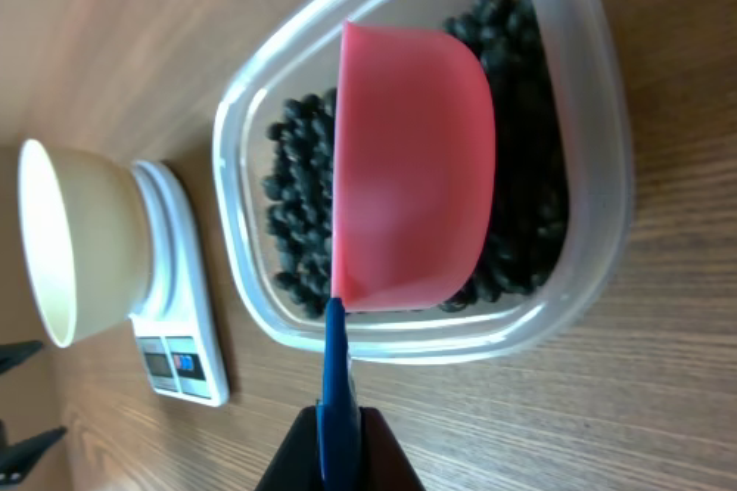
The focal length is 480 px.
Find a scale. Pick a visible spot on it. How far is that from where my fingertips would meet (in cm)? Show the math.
Where the fingertips would meet: at (342, 431), depth ≈ 9.5 cm
Scale: at (173, 322), depth ≈ 41.1 cm
Ahead = object depth - fingertip depth = 41.1 - 9.5 = 31.6 cm
Right of the fingertips ≈ -14.6 cm
Down from the fingertips ≈ 2.2 cm
Distance = sqrt(ahead^2 + right^2 + down^2) = sqrt(31.6^2 + (-14.6)^2 + 2.2^2) = 34.9 cm
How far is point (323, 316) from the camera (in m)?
0.195
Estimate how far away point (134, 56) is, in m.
0.457
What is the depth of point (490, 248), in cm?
14.3
